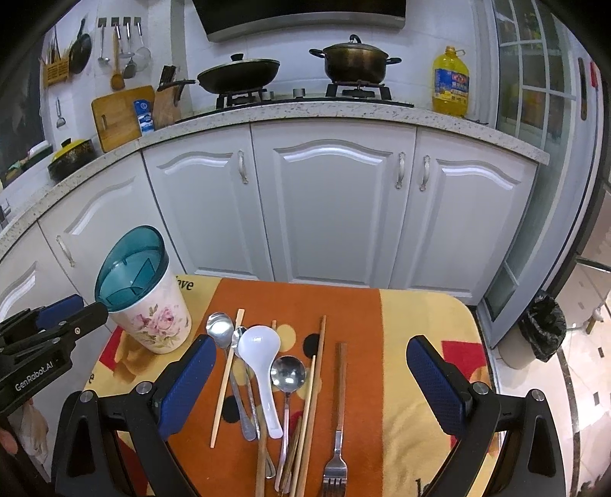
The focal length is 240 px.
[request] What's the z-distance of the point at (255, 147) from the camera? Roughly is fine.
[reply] about 0.62 m
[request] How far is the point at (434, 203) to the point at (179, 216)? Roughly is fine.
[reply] about 0.88 m
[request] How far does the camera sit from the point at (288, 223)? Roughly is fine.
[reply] about 0.76 m
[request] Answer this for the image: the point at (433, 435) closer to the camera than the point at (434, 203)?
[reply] yes
